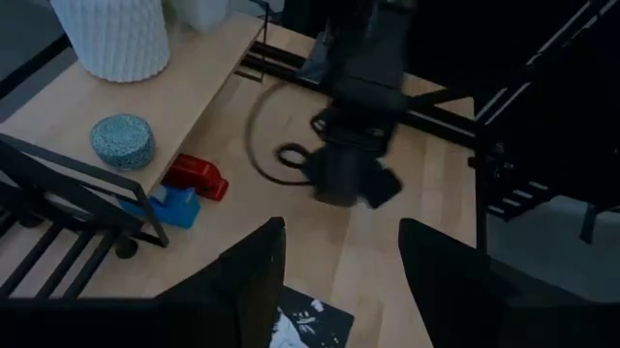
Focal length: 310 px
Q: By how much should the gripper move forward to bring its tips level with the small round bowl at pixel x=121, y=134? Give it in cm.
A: 24.3
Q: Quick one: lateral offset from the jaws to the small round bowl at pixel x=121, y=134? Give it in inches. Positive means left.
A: +8.8
